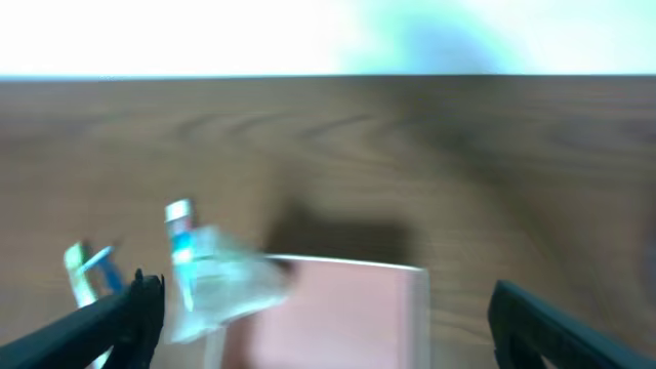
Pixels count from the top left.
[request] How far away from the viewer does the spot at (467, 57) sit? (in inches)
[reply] 17.3 inches
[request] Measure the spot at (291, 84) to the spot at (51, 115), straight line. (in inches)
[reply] 16.3 inches
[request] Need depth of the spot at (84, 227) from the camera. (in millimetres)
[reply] 484 millimetres
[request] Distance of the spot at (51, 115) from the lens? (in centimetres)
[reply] 55.5 centimetres
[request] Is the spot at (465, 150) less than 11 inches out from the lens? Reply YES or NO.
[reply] NO
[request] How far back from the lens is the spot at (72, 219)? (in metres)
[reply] 0.490 metres
